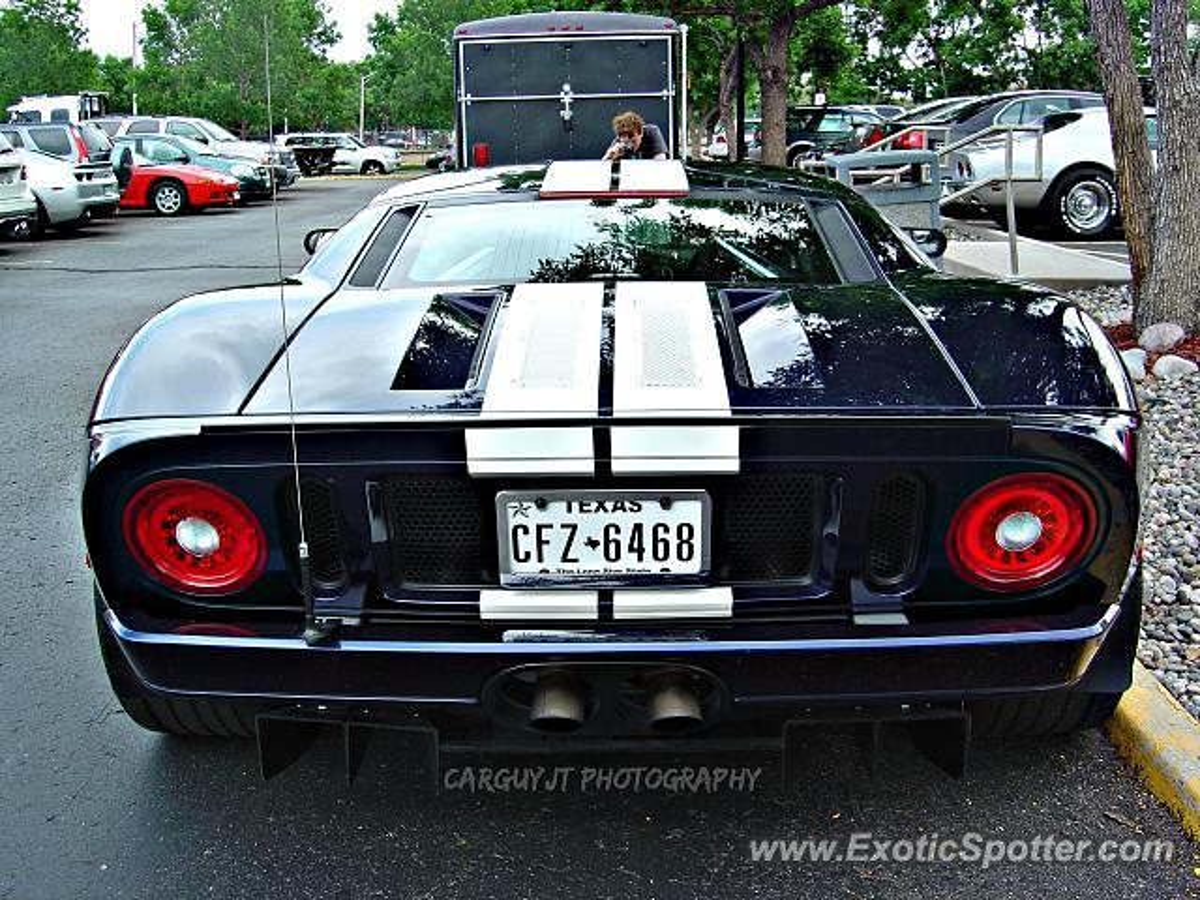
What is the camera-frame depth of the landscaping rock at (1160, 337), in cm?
728.1
